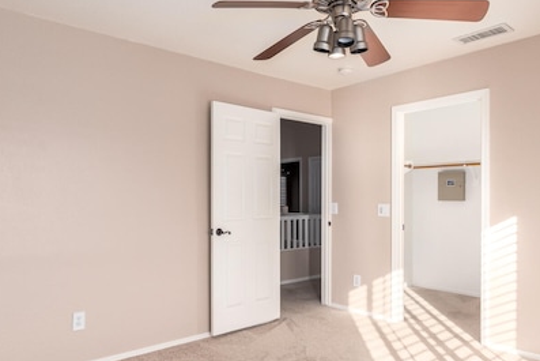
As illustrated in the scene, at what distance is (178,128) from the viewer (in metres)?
3.58

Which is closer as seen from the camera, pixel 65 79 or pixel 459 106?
pixel 65 79

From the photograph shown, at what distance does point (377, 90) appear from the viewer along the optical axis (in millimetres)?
4548

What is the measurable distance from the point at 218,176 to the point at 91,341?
1.65 m

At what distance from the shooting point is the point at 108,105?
314 centimetres

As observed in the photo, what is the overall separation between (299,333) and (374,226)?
1.36 meters

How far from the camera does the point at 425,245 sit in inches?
227

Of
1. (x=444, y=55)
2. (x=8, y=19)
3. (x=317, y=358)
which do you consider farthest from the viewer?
(x=444, y=55)

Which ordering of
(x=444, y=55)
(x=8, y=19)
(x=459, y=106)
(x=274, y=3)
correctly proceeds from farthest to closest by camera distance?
(x=459, y=106) > (x=444, y=55) > (x=8, y=19) > (x=274, y=3)

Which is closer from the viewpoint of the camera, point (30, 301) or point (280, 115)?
point (30, 301)

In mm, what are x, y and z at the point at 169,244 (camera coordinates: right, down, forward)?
(-842, 532, 3471)

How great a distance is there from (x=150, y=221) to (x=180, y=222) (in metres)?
0.28

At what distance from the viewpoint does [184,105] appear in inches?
143

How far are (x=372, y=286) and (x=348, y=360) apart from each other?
1.33 m

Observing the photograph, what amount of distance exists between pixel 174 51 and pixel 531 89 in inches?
111

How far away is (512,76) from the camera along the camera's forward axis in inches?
143

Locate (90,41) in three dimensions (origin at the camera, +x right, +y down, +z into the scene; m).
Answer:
(-1.32, -1.02, 3.07)

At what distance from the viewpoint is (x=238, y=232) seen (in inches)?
153

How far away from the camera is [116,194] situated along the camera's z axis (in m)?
3.17

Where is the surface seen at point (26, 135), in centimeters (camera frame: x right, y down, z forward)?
(-163, -30, 273)

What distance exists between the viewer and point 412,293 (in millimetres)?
5524

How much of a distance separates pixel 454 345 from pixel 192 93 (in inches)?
120
